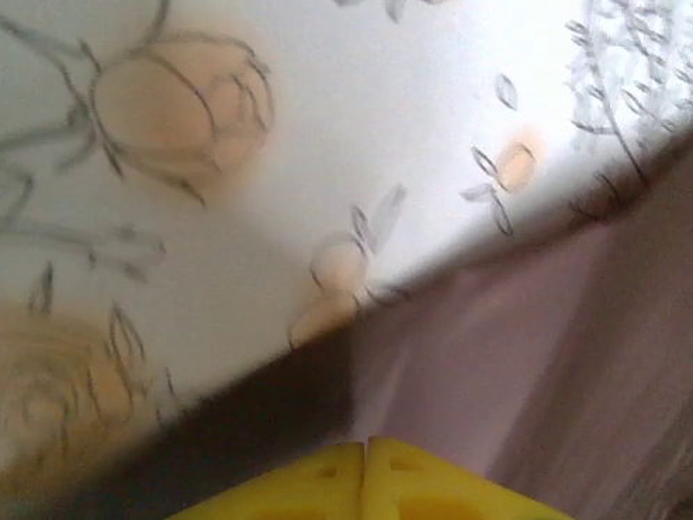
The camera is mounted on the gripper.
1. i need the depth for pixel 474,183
About 9.0 cm
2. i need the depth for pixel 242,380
About 8.1 cm
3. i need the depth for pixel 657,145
About 12.0 cm
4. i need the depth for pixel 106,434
About 7.1 cm
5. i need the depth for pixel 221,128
About 6.1 cm
